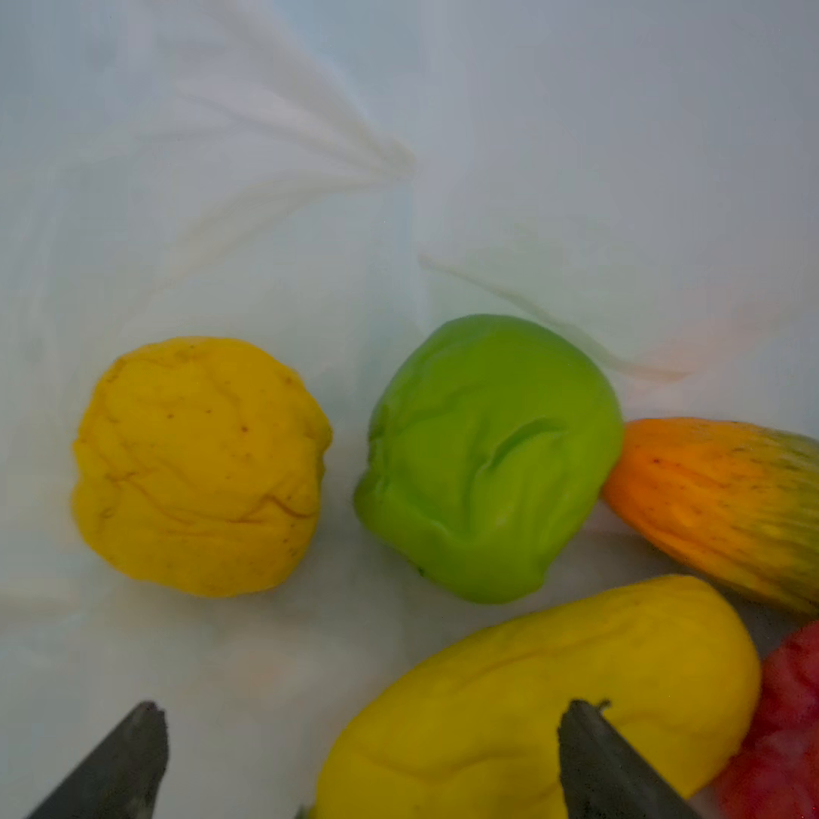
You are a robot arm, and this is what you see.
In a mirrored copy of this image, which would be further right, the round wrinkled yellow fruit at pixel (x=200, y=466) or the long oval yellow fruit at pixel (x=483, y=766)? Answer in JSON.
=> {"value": "the round wrinkled yellow fruit"}
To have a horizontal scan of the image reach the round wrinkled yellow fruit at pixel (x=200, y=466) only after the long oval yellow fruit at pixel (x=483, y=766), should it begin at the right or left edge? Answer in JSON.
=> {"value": "right"}
